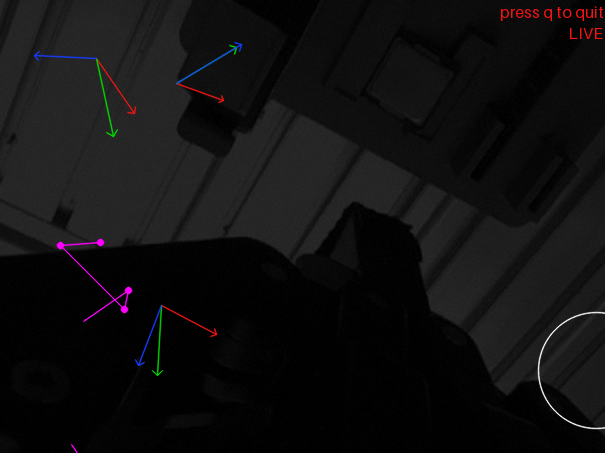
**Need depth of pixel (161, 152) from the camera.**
37.4 centimetres.

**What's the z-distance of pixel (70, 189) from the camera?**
38.7 centimetres.

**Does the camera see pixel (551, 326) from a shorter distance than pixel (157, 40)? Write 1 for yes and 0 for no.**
0

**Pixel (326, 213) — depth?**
38.8 centimetres.

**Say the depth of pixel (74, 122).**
36.8 centimetres.

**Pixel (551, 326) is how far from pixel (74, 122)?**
30.0 centimetres.

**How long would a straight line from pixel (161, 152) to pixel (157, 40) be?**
5.7 centimetres.

